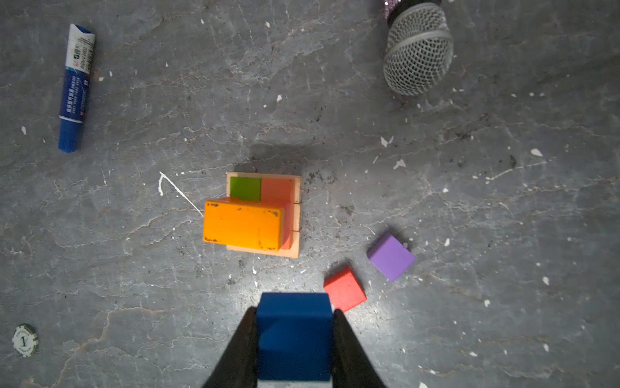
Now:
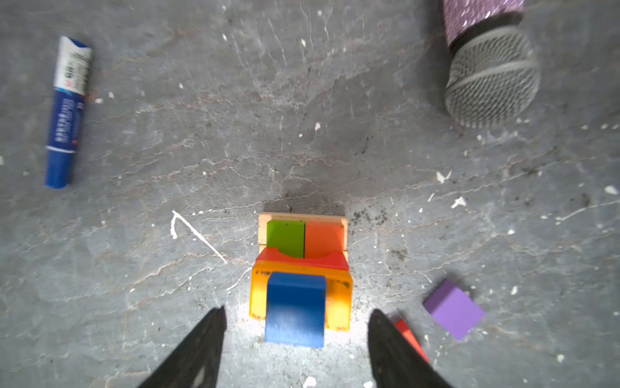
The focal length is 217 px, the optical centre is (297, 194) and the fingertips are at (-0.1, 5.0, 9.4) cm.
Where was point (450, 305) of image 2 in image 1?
[385, 251]
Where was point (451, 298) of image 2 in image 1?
[386, 245]
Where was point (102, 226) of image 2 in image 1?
[104, 185]
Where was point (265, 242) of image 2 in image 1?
[229, 193]
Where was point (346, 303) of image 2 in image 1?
[275, 229]
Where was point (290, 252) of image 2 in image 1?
[246, 200]
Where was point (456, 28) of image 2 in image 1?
[389, 5]
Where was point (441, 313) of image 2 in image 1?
[378, 258]
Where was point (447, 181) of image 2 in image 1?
[389, 145]
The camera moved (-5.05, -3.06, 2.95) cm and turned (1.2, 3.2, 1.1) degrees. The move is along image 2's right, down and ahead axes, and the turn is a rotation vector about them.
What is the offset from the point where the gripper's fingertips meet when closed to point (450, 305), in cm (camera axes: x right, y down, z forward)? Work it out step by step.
Match in image 1: (385, 251)
Lens distortion: small
Corrected for the turn = (385, 251) rotated by (-1.2, -3.2, -1.1) degrees = (373, 253)
Parallax in x = 373 - 450 = -77 px
Pixels from centre = 373 - 297 = 76 px
Depth = (focal length * move right - pixels from centre * move ahead) / parallax = (217 * (-5.05) - 76 * 2.95) / (-77) = (-1095.85 - 224.2) / (-77) = -1320.05 / (-77) = 17.1 cm
Right of the camera: about 12.2 cm
Down from the camera: about 8.2 cm
Offset = (right, down, depth) - fingertips = (12.2, 8.2, 17.1) - (-0.1, 5.0, 9.4) = (12.3, 3.2, 7.7) cm
Between the fingers? no
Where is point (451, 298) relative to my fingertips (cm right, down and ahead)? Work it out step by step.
Match in image 1: (386, 245)
Lens distortion: small
Corrected for the turn = (386, 245) rotated by (-1.2, -3.2, -1.1) degrees = (374, 247)
Parallax in x = 374 - 451 = -77 px
Pixels from centre = 374 - 297 = 77 px
Depth = (focal length * move right - pixels from centre * move ahead) / parallax = (217 * (-5.05) - 77 * 2.95) / (-77) = (-1095.85 - 227.15) / (-77) = -1323 / (-77) = 17.2 cm
Right of the camera: about 12.3 cm
Down from the camera: about 7.8 cm
Offset = (right, down, depth) - fingertips = (12.3, 7.8, 17.2) - (-0.1, 5.0, 9.4) = (12.4, 2.8, 7.8) cm
Between the fingers? no
